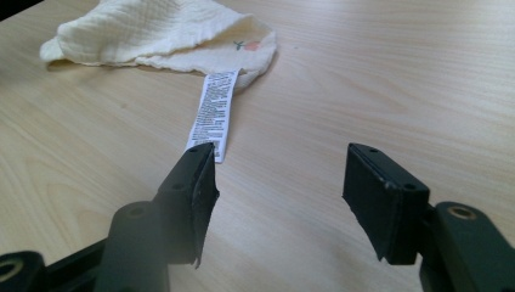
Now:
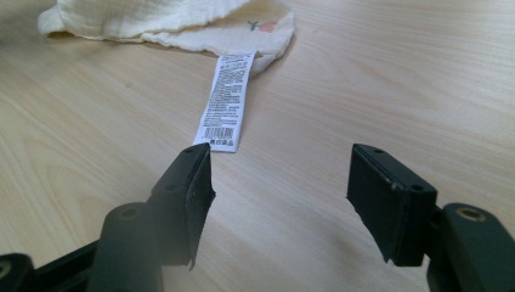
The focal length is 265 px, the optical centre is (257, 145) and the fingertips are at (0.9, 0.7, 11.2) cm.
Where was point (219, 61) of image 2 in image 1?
[206, 79]
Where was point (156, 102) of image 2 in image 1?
[148, 120]
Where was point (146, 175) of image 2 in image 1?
[140, 188]
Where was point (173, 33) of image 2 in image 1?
[164, 56]
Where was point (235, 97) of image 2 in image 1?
[220, 112]
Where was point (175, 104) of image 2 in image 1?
[166, 120]
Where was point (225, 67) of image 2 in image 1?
[211, 84]
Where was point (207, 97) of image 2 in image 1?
[195, 113]
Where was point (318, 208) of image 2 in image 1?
[313, 218]
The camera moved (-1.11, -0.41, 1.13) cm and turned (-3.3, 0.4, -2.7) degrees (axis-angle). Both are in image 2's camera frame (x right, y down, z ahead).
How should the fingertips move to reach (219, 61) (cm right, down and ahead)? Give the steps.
Same point in image 1: (206, 79)
Lens distortion: small
Corrected for the turn = (206, 79) rotated by (3.3, -0.4, 2.7) degrees = (207, 60)
Disparity in x = 207 - 219 = -12 px
Pixels from centre = 207 - 257 = -50 px
Depth = (focal length * move right - pixels from centre * move ahead) / disparity = (265 * (-1.11) - (-50) * 1.13) / (-12) = (-294.15 - (-56.5)) / (-12) = -237.65 / (-12) = 19.8 cm
Right of the camera = (x - centre x) * depth / focal length = (219 - 257) * 19.8 / 265 = -2.8 cm
Down from the camera = (y - centre y) * depth / focal length = (61 - 145) * 19.8 / 265 = -6.3 cm
From the fingertips = (right, down, depth) - fingertips = (-2.8, -6.3, 19.8) - (0.9, 0.7, 11.2) = (-3.7, -7.0, 8.6) cm
Would closing now pinch that exact spot? no
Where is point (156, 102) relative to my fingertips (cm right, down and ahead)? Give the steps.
Same point in image 1: (148, 120)
Lens distortion: small
Corrected for the turn = (148, 120) rotated by (3.3, -0.4, 2.7) degrees = (147, 99)
Disparity in x = 147 - 156 = -9 px, too small to triangulate
Estimated depth ~ 19.6 cm
Right of the camera = (x - centre x) * depth / focal length = (156 - 257) * 19.6 / 265 = -7.5 cm
Down from the camera = (y - centre y) * depth / focal length = (102 - 145) * 19.6 / 265 = -3.2 cm
From the fingertips = (right, down, depth) - fingertips = (-7.5, -3.2, 19.6) - (0.9, 0.7, 11.2) = (-8.4, -3.9, 8.4) cm
Would closing now pinch that exact spot? no
